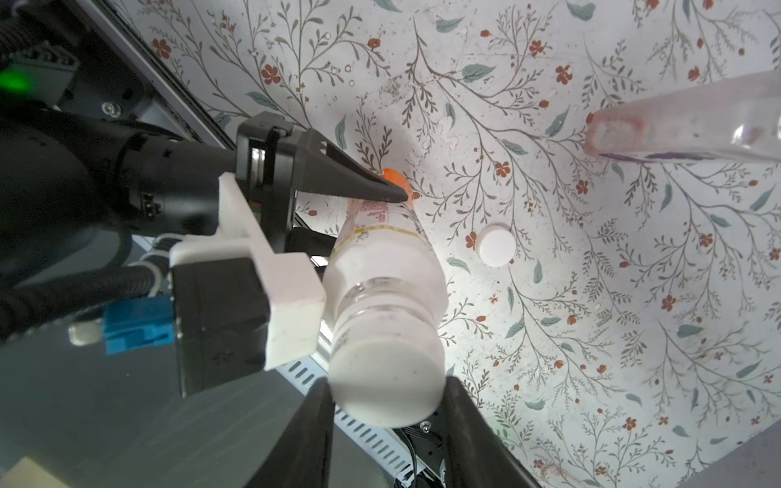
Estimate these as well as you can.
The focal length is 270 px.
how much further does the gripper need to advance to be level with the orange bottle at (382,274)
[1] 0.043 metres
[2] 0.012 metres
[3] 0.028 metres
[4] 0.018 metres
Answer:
[3]
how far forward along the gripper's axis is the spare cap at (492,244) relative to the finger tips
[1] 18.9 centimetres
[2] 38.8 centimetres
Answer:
[1]
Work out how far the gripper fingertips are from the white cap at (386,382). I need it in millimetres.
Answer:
11 millimetres.
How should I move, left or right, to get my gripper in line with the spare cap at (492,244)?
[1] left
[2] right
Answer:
[2]
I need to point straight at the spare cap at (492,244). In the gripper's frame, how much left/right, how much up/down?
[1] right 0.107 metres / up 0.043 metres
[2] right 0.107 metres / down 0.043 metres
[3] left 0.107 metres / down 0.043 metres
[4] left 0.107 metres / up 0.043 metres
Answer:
[2]
